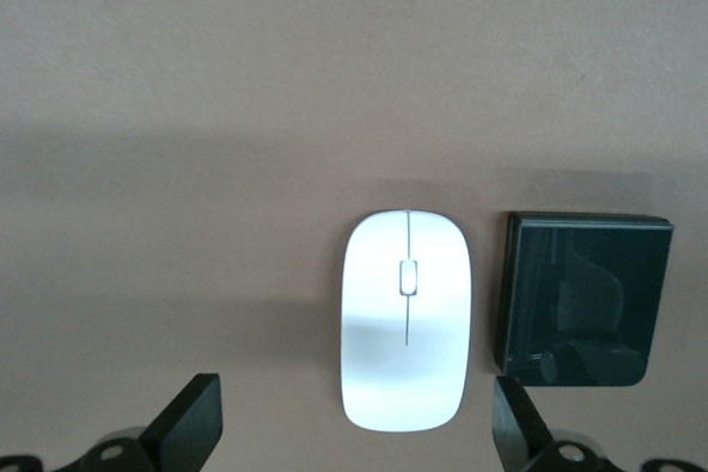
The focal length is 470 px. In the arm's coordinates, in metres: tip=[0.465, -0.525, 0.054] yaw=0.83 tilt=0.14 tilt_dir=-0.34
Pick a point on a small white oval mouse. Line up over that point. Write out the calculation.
Small white oval mouse: pixel (406, 318)
Going straight down, the gripper lands at: (358, 352)
Error right in the image ≈ 0.021 m
Error up in the image ≈ 0.015 m
Image right, in the arm's axes = (cos(yaw), sin(yaw)) = (cos(0.83), sin(0.83)) = (0.675, 0.738)
Image up, in the arm's axes = (-sin(yaw), cos(yaw)) = (-0.738, 0.675)
Move = error right · image right + error up · image up = 0.021 · (0.675, 0.738) + 0.015 · (-0.738, 0.675) = (0.003, 0.026) m
Target = tip + move = (0.465, -0.525) + (0.003, 0.026) = (0.468, -0.499) m
Distance to move = √(0.003² + 0.026²) = 0.026 m
Already lined up (within 0.02 m)? 0.026 ≥ 0.02, so no
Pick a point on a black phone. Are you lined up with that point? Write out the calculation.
Black phone: pixel (585, 298)
Going straight down, the gripper lands at: (358, 352)
Error right in the image ≈ 0.104 m
Error up in the image ≈ 0.018 m
Image right, in the arm's axes = (cos(yaw), sin(yaw)) = (cos(0.83), sin(0.83)) = (0.675, 0.738)
Image up, in the arm's axes = (-sin(yaw), cos(yaw)) = (-0.738, 0.675)
Move = error right · image right + error up · image up = 0.104 · (0.675, 0.738) + 0.018 · (-0.738, 0.675) = (0.057, 0.089) m
Target = tip + move = (0.465, -0.525) + (0.057, 0.089) = (0.522, -0.436) m
Distance to move = √(0.057² + 0.089²) = 0.106 m
Lined up (within 0.02 m)? 0.106 ≥ 0.02, so no
